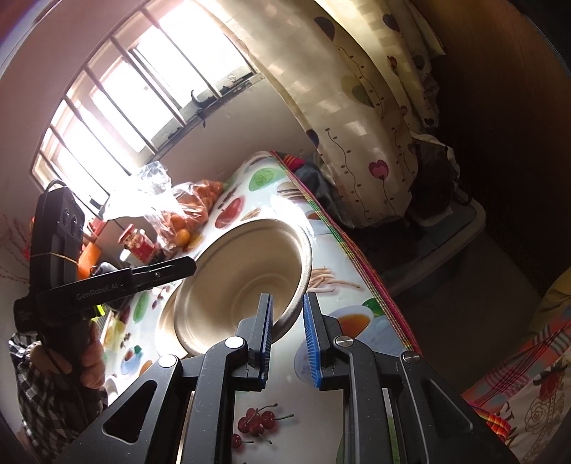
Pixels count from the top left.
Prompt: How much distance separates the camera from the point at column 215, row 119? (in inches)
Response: 22.8 inches

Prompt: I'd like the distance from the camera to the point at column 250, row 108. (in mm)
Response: 580 millimeters

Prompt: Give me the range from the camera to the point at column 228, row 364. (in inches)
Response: 2.7 inches

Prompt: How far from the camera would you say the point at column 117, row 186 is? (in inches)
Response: 25.7 inches

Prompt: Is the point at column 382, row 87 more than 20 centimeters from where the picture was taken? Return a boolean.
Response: true

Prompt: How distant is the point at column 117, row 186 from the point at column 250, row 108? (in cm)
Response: 58.6 centimeters

